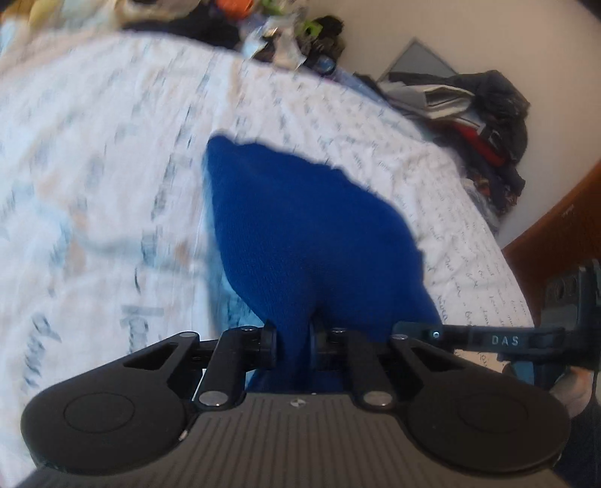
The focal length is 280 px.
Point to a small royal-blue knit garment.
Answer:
(301, 232)

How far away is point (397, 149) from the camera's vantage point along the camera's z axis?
58.5 cm

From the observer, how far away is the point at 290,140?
1.193ft

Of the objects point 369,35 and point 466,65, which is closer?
point 466,65

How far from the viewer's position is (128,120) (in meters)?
0.237

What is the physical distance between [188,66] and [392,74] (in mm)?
1997

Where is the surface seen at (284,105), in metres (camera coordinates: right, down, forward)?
(-0.021, -0.246, 0.429)

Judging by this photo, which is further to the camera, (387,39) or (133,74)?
(387,39)

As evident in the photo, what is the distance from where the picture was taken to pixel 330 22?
80.15 inches

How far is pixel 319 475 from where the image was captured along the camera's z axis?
0.124ft

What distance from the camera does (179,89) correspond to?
1.034ft

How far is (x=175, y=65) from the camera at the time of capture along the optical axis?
0.355m

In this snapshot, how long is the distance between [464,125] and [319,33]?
1636 mm

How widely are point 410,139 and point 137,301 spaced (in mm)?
781

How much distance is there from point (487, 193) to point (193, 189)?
186.8 cm

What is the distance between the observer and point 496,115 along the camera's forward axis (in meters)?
1.260

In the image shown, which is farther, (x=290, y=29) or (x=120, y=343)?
(x=290, y=29)

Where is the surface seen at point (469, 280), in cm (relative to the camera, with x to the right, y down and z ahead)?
(29.0, 4.8, 40.8)
